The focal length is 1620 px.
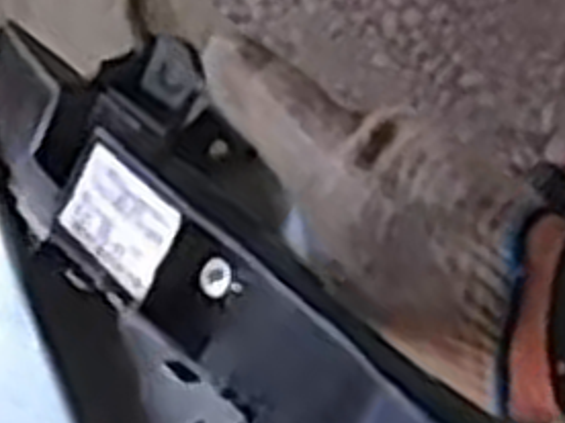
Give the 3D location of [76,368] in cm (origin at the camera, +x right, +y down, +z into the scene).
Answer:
(-6.6, 5.1, 53.8)

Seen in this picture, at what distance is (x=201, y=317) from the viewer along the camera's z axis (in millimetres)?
493

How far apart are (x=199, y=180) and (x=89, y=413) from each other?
83mm

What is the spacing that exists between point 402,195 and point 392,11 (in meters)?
0.509

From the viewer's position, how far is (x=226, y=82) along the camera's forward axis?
51.3 centimetres

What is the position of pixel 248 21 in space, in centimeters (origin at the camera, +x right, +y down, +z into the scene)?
(-2.0, -11.6, 99.7)

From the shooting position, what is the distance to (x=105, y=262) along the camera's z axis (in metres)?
0.515

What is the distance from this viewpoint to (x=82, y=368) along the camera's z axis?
53.9cm

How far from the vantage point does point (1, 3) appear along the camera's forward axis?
0.999 m

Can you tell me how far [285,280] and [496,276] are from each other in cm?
6.2

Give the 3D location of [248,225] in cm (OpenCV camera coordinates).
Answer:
(-1.0, 0.4, 50.0)

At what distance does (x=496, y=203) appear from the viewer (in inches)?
19.23

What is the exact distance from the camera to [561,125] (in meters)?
0.936

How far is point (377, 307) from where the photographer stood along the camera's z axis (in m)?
0.490

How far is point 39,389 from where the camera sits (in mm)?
531

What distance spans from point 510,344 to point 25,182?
0.174 metres
